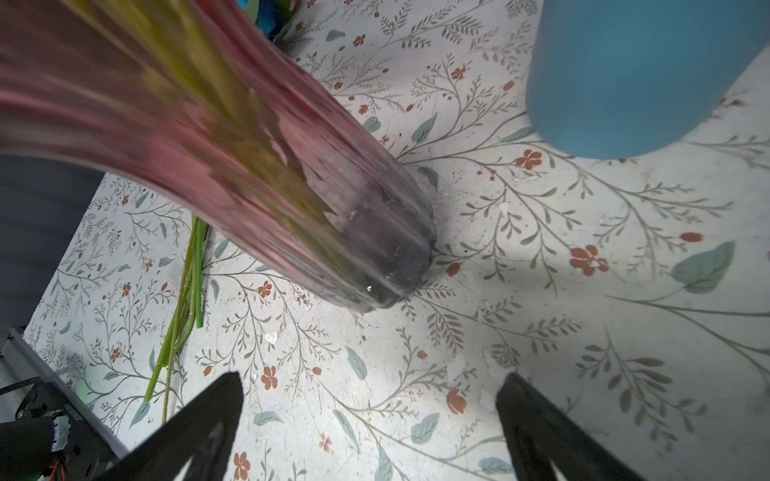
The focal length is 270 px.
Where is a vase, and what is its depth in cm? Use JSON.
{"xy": [150, 91], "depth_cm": 7.4}
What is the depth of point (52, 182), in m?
0.500
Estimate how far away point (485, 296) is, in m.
0.184
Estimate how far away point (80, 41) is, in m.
0.065
